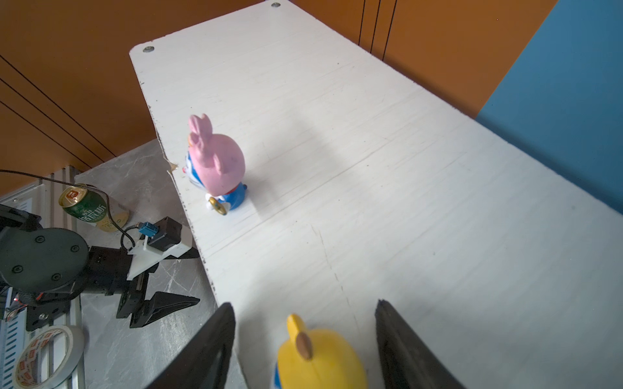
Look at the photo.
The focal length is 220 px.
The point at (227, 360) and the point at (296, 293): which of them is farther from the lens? The point at (296, 293).
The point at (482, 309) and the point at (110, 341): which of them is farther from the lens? The point at (110, 341).
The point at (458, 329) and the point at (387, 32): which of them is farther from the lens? The point at (387, 32).
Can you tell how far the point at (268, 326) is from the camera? 10.0 cm.
